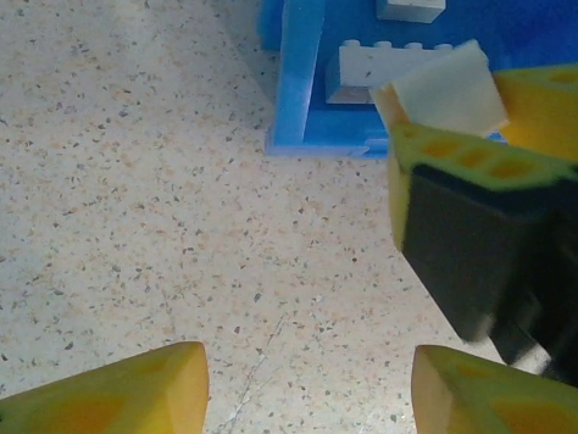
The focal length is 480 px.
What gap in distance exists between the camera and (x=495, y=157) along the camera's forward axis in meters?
0.12

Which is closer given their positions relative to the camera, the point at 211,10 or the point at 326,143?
the point at 326,143

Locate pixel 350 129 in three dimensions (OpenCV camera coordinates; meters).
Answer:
(0.025, -0.036, 0.194)

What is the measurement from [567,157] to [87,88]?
213 millimetres

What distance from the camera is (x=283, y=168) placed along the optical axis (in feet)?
0.81

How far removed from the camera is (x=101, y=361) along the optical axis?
0.761 ft

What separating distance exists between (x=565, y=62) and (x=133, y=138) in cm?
21.1

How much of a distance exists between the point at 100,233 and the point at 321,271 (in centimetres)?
11.1

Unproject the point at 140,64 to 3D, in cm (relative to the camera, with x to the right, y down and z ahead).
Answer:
(-7.5, -7.7, 23.8)

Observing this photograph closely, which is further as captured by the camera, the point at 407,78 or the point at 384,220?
the point at 384,220

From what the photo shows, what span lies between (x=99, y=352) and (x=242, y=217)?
0.308ft

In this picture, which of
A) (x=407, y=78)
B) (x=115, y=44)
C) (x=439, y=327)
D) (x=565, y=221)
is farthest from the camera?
(x=439, y=327)

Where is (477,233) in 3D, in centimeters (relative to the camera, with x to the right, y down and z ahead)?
(4.4, 0.4, 10.9)

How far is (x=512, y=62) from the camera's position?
0.26 m

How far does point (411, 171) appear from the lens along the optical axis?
12.3 centimetres

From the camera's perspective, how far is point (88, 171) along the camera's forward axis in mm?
233

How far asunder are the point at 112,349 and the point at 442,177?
0.18m

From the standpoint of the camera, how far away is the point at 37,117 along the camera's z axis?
230 mm

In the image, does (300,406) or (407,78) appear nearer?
(407,78)

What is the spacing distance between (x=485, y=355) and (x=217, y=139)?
0.608 ft

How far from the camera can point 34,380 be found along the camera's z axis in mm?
227

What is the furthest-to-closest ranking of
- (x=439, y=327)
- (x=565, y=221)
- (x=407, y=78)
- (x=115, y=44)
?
(x=439, y=327), (x=115, y=44), (x=407, y=78), (x=565, y=221)

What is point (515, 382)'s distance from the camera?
2.86 inches
